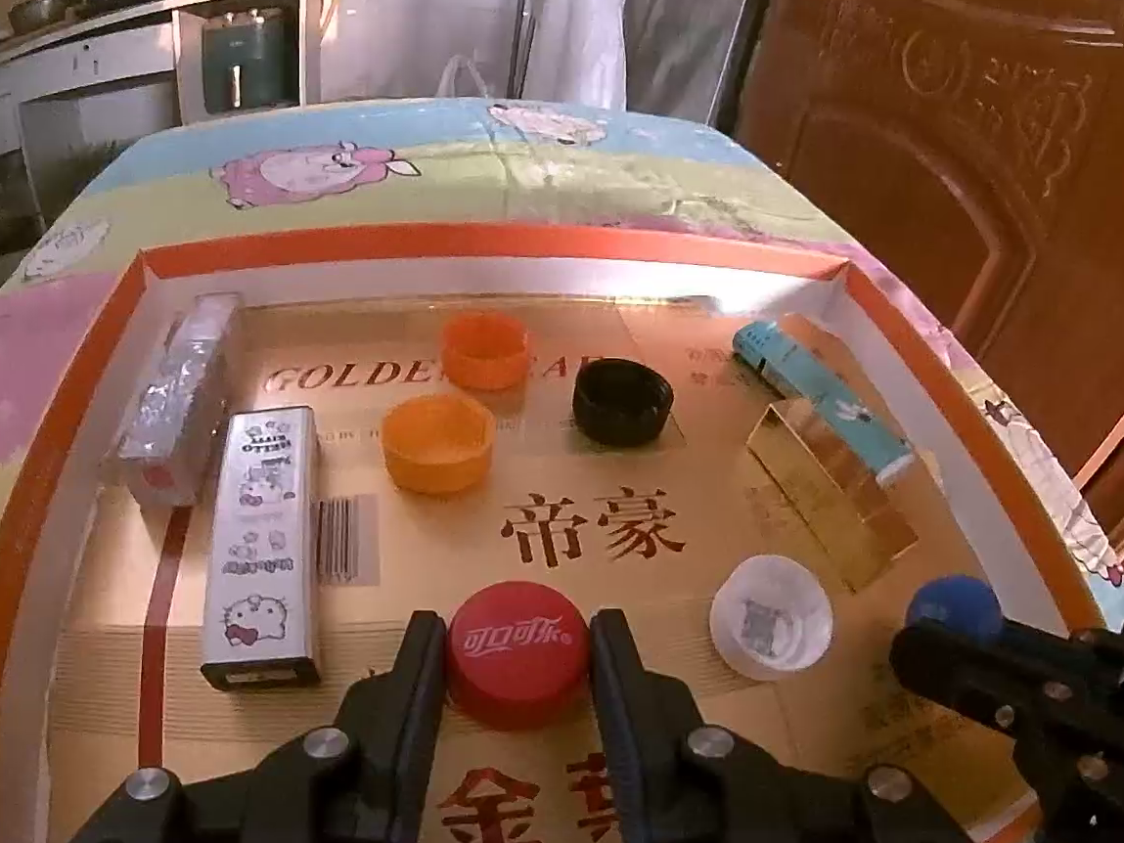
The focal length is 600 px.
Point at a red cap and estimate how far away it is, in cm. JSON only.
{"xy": [518, 647], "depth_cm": 11.5}
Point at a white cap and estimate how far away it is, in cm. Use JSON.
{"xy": [769, 608], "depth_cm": 13.7}
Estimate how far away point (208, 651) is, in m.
0.106
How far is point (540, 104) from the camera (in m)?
0.458
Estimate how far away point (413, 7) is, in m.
1.420
